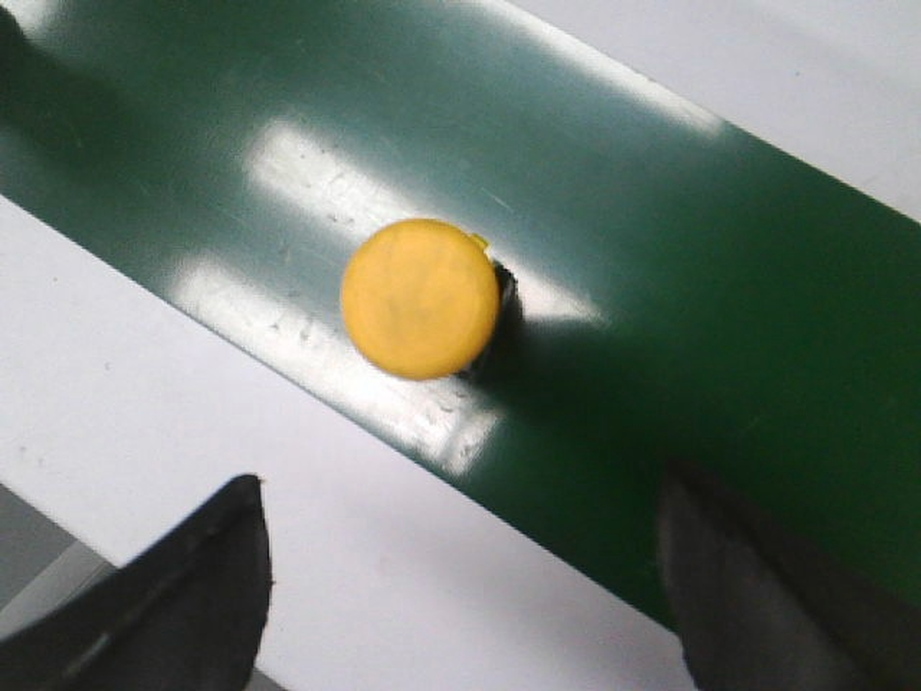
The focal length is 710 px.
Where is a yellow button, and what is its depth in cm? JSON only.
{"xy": [420, 284], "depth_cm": 15.6}
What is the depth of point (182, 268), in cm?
25.5
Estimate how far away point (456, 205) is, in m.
0.239
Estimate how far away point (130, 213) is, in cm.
25.8
